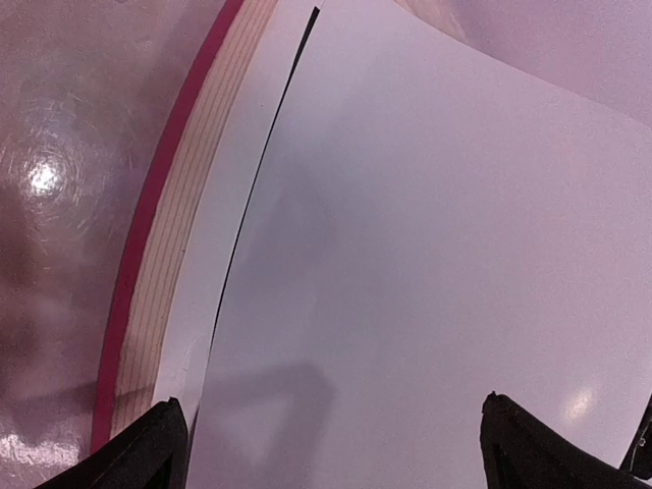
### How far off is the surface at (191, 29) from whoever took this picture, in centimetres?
11.9 centimetres

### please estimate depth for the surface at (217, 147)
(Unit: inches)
4.7 inches

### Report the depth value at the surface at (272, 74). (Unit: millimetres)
145 millimetres

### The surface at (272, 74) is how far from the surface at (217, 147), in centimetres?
5.0 centimetres

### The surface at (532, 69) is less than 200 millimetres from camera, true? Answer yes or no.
no

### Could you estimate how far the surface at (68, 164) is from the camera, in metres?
0.093 metres

